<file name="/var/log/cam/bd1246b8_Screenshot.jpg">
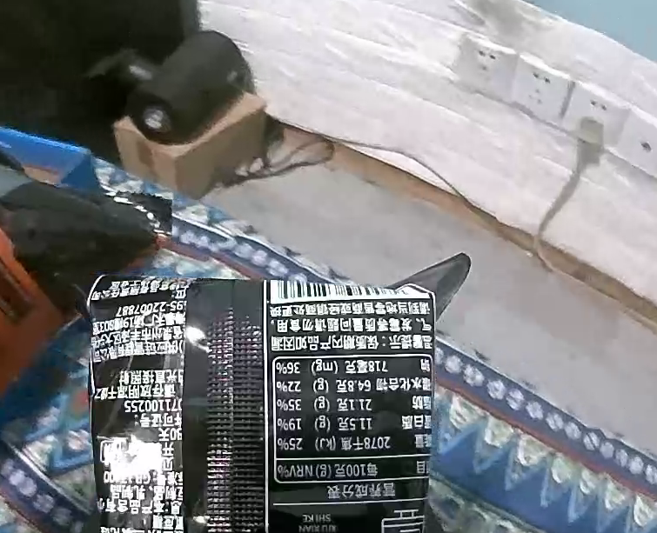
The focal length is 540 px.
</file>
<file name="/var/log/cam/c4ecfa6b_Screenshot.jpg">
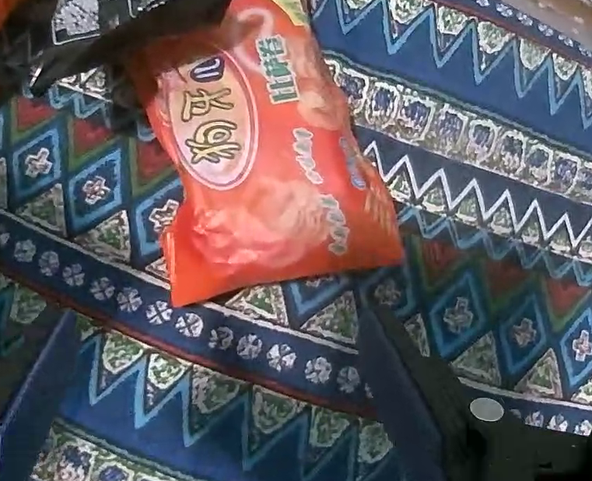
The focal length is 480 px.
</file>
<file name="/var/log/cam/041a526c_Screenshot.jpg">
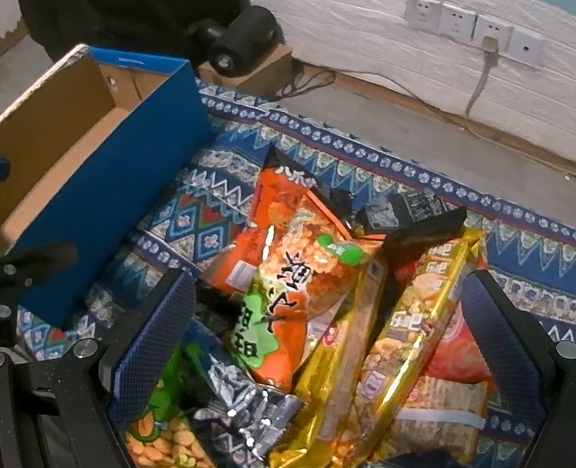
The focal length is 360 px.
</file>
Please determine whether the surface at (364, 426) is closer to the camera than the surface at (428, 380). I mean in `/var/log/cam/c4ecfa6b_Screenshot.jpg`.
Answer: No.
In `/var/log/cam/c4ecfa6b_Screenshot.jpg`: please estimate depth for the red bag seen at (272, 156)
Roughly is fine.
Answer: 18 centimeters.
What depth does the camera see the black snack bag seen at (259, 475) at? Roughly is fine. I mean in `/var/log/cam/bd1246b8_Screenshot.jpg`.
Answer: 8 centimeters.
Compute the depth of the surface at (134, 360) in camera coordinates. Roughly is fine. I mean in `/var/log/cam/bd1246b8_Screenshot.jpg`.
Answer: 9 centimeters.
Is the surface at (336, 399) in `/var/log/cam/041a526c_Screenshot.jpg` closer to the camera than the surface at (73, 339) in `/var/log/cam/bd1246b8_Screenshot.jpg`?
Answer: Yes.
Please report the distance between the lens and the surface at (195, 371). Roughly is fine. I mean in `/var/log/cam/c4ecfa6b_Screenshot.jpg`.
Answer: 20 centimeters.
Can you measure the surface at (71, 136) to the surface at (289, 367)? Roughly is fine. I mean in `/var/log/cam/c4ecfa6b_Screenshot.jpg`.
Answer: 15 centimeters.
